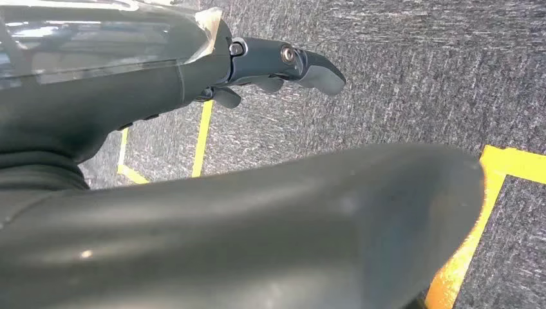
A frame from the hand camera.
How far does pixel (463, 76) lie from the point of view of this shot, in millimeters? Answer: 412 millimeters
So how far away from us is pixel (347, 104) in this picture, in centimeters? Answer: 51.1 centimeters
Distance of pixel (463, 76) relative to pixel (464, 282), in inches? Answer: 12.4 inches
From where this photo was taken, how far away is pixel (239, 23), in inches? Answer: 25.4 inches
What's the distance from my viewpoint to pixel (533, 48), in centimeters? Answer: 37.0 centimeters
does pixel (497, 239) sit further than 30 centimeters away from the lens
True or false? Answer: true
